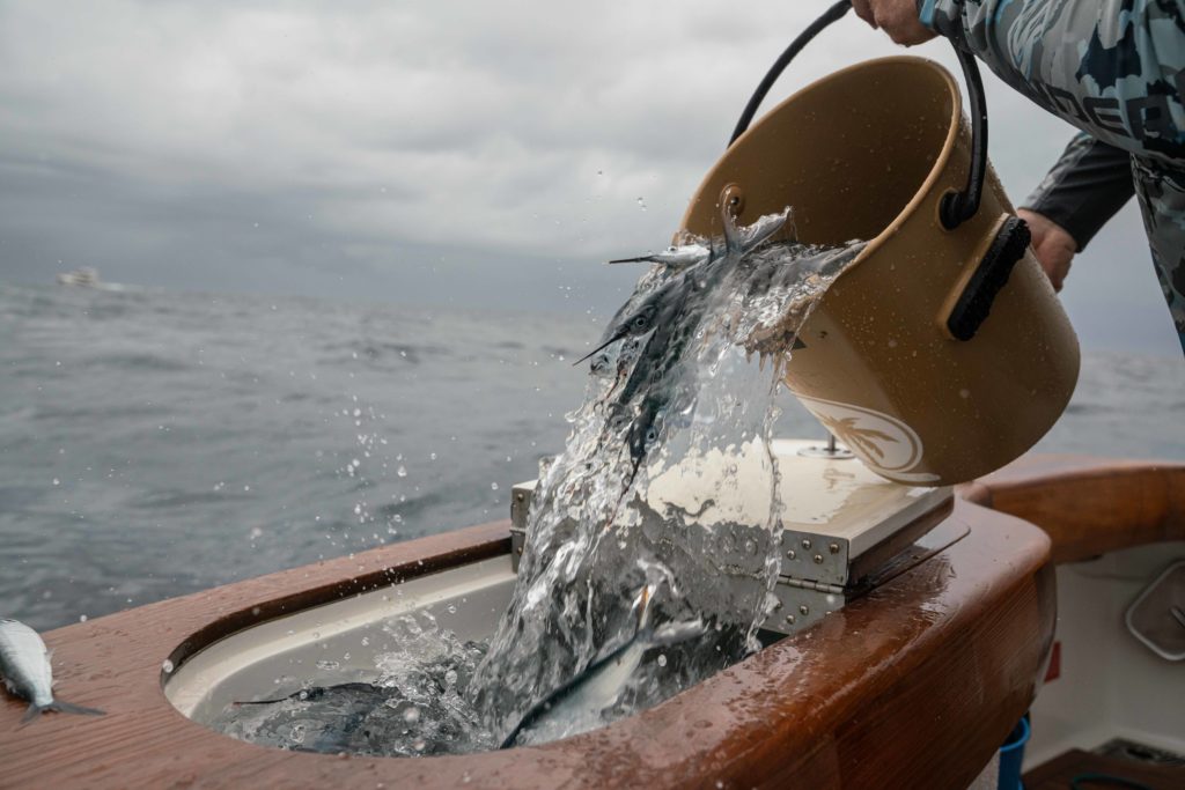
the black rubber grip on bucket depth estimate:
108.6 cm
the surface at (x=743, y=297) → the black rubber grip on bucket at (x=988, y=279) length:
24.2 cm
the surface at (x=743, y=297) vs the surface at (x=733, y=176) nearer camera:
the surface at (x=743, y=297)
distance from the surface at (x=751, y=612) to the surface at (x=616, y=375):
28.9 cm
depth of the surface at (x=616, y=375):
117.8 cm
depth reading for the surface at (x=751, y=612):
116.3 cm
